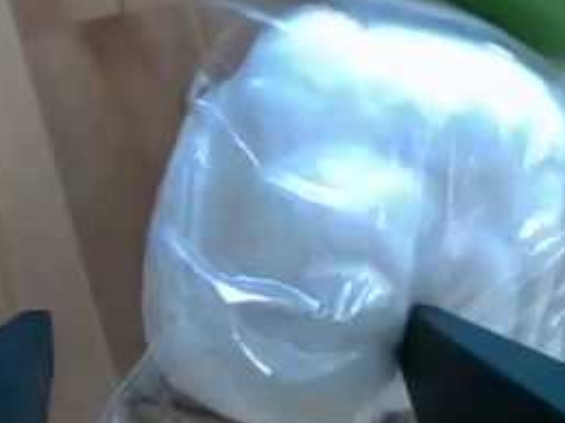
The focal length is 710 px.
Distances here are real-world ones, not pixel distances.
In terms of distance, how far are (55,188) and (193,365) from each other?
36 millimetres

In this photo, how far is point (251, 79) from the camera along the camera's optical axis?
0.337ft

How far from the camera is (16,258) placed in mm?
104

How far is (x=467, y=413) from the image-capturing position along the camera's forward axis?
3.61 inches

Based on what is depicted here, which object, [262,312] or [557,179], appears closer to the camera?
[262,312]

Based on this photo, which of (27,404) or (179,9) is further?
(179,9)

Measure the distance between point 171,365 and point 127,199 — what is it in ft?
0.095

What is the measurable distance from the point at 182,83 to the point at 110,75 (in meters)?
0.012

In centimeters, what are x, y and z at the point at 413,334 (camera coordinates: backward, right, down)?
(-10.7, 1.8, 1.8)

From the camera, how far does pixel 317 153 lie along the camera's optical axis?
101 millimetres

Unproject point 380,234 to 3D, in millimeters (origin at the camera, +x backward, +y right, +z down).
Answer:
(-101, 13, 3)

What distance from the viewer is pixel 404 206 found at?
104mm

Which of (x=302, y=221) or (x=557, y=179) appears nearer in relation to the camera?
(x=302, y=221)

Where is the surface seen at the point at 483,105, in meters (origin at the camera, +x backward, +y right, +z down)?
(-0.112, 0.029, -0.016)

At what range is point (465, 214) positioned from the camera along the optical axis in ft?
0.364

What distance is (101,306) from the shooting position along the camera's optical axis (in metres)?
0.108

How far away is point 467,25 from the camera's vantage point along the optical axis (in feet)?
0.405

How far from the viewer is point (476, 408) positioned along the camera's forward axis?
0.090 m

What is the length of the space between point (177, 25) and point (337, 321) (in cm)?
5.6
